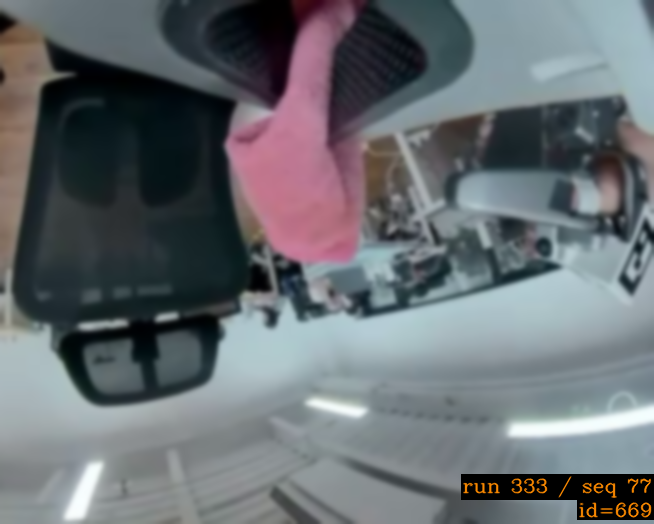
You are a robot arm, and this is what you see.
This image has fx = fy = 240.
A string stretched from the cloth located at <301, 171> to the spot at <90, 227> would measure 52 cm.
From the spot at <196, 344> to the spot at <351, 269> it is 178 cm.
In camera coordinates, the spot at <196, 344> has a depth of 49 cm.
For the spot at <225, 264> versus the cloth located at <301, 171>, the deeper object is the spot at <225, 264>.
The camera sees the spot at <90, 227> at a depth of 35 cm.
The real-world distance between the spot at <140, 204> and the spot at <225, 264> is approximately 23 cm.
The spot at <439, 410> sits 296 cm from the camera.
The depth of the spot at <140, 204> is 41 cm.
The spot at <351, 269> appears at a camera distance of 219 cm.
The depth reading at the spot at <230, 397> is 357 cm.
